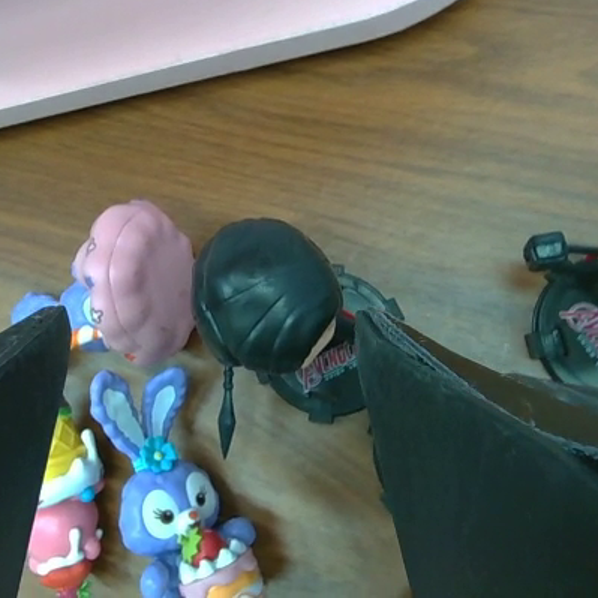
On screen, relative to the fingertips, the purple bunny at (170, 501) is lower.
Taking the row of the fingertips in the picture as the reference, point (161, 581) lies below it.
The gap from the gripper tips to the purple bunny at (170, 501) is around 9 cm.
